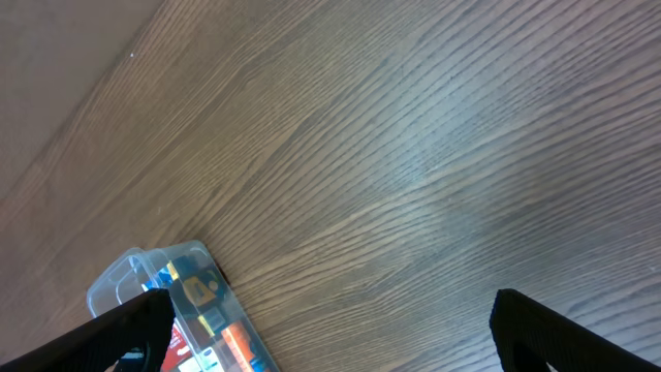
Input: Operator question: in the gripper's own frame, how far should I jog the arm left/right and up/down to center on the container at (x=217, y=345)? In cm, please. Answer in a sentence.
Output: To center the container at (x=217, y=345) on the tool axis, the gripper moves 13.1 cm to the left and 26.3 cm down.
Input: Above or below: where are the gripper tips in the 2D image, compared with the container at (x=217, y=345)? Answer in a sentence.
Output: In the 2D image, the gripper tips are above the container at (x=217, y=345).
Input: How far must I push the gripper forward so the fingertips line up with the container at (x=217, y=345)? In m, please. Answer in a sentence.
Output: The forward offset of the container at (x=217, y=345) from the gripper's fingertips along the tool axis is 0.205 m.
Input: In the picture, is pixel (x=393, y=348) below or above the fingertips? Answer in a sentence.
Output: Pixel (x=393, y=348) appears below the fingertips in the picture.
